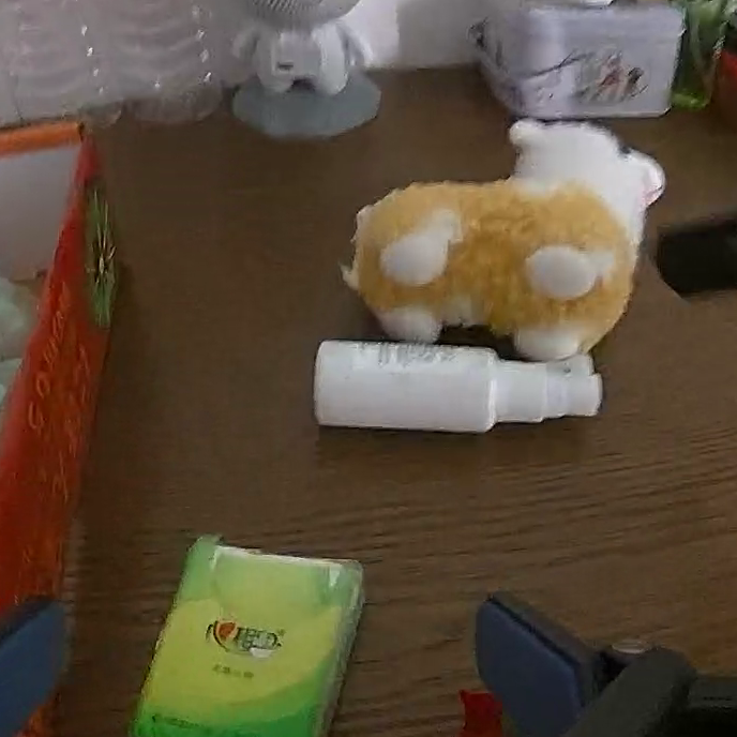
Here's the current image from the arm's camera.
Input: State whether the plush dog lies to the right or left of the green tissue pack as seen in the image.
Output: right
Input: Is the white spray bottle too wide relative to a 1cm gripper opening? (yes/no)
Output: yes
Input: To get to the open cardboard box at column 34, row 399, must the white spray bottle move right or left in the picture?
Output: left
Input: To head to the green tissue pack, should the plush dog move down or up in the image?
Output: down
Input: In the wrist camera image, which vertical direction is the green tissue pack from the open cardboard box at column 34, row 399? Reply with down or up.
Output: down
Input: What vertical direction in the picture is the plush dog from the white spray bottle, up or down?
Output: up
